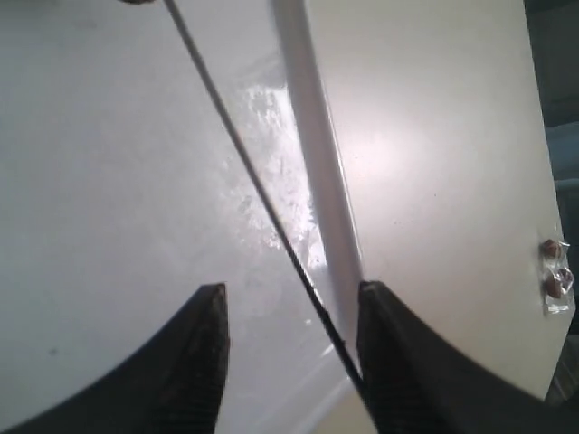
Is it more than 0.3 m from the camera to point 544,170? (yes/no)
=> Yes.
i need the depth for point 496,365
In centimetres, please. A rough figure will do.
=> Its depth is about 40 cm.
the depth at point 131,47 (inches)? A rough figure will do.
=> I'd estimate 6 in.
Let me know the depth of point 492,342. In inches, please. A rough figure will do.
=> That's 16 in.
